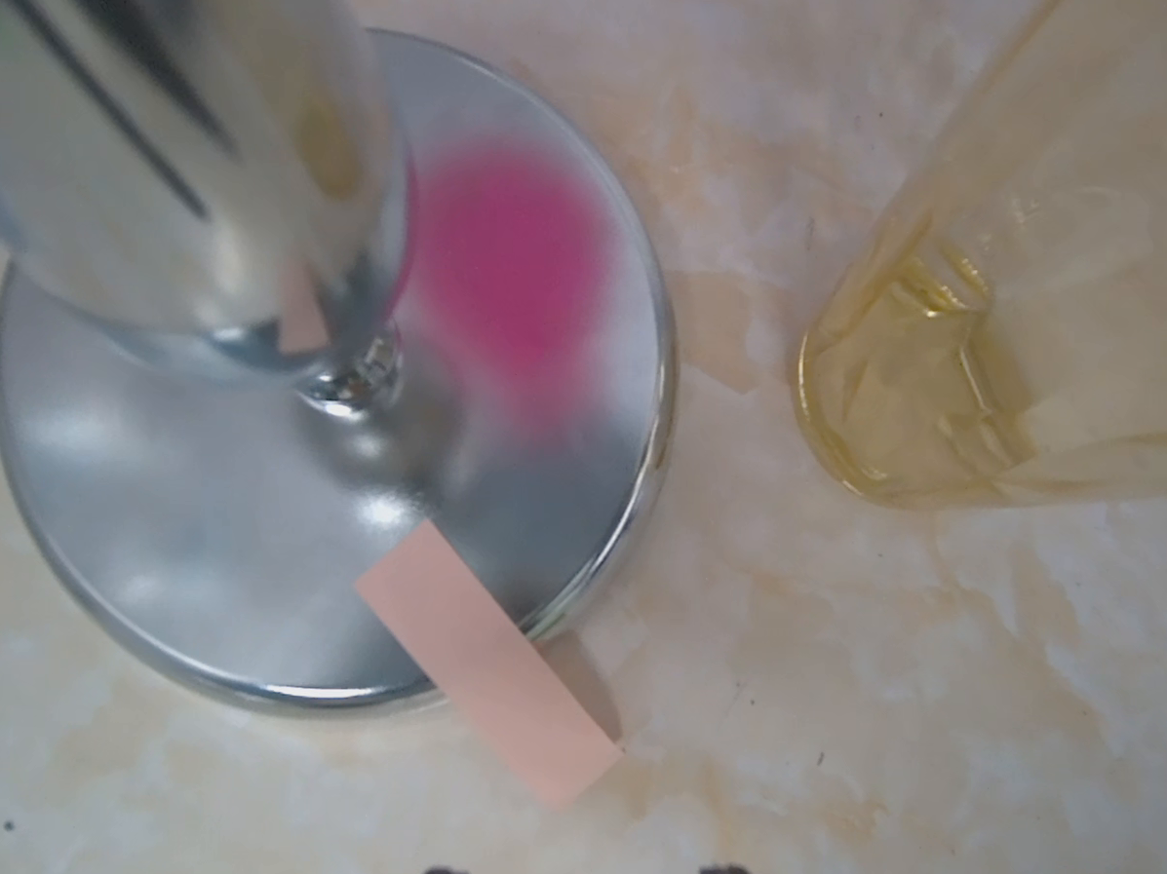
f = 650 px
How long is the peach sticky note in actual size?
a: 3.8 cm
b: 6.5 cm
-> b
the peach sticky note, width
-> 1.9 cm
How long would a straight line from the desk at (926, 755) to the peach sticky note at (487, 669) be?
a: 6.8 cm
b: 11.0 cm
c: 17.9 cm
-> b
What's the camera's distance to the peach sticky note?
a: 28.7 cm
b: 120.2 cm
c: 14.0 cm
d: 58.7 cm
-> c
